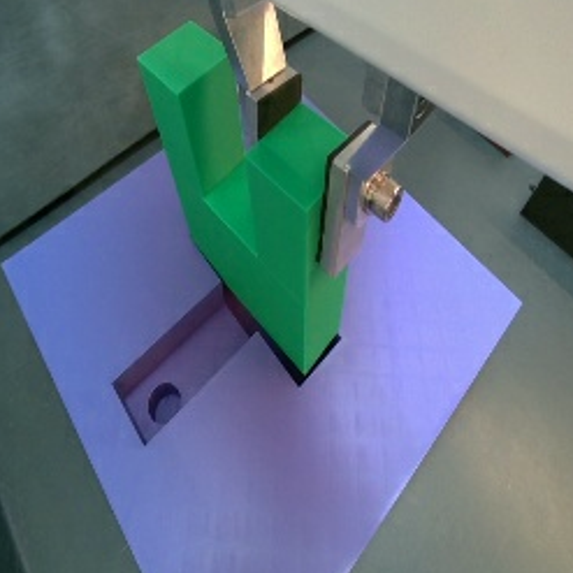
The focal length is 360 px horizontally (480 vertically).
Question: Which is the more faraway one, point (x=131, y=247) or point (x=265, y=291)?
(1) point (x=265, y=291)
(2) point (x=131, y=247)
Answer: 2

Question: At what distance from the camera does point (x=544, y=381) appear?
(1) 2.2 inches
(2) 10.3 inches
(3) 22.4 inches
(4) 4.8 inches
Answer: 2

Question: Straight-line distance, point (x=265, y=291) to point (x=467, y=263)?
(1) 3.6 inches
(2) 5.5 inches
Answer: 2

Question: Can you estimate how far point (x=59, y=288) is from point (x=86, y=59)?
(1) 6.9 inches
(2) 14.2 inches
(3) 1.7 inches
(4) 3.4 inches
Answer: 1

